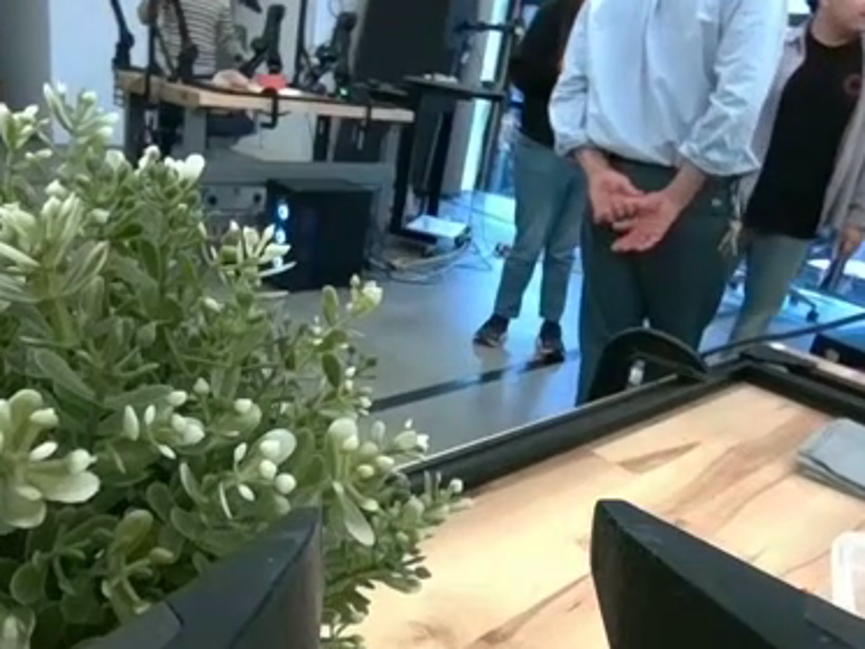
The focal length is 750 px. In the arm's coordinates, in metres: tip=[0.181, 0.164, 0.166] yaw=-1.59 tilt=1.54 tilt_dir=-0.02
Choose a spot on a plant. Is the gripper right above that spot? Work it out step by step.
Plant: at (24, 411)
Spot straight below the gripper: below the picture
Offset right in the picture ≈ -0.061 m
Offset up in the picture ≈ -0.003 m
Picture right, in the arm's axes = (cos(yaw), sin(yaw)) = (cos(-1.59), sin(-1.59)) = (-0.019, -1.000)
Picture up, in the arm's axes = (-sin(yaw), cos(yaw)) = (1.000, -0.019)
Move = offset right × picture right + offset up × picture up = -0.061 × (-0.019, -1.000) + (-0.003) × (1.000, -0.019) = (-0.002, 0.061) m
Goal = tip + move = (0.181, 0.164) + (-0.002, 0.061) = (0.179, 0.225) m
Length of the move = √((-0.002)² + 0.061²) = 0.061 m
Lined up (within 0.02 m)? 0.061 ≥ 0.02, so no
